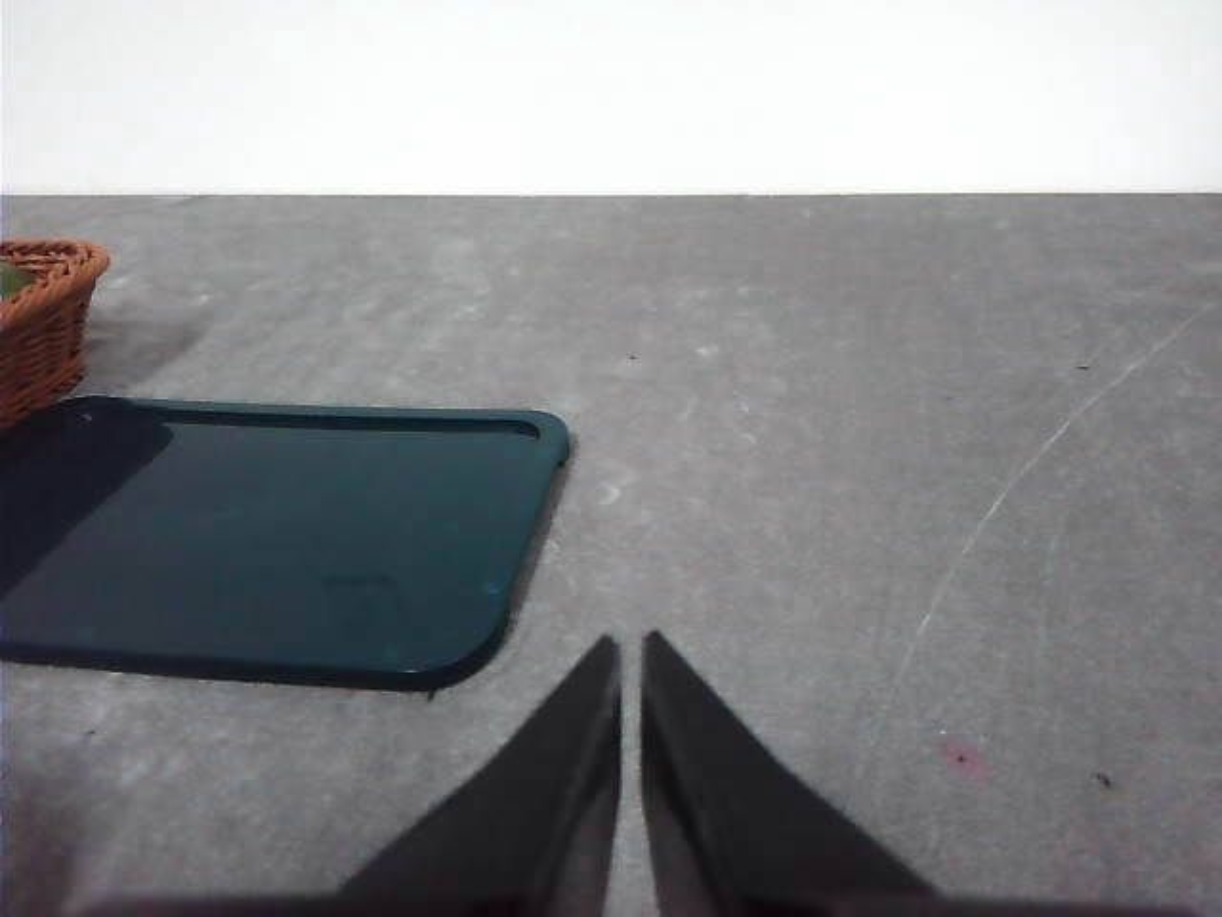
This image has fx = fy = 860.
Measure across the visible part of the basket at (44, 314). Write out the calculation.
True size: about 8.7 cm
Opposite edges: (54, 239), (54, 400)
Apparent size = 400 - 239 = 161 px
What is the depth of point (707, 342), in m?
0.470
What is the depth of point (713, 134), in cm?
66.9
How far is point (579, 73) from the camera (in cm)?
65.8
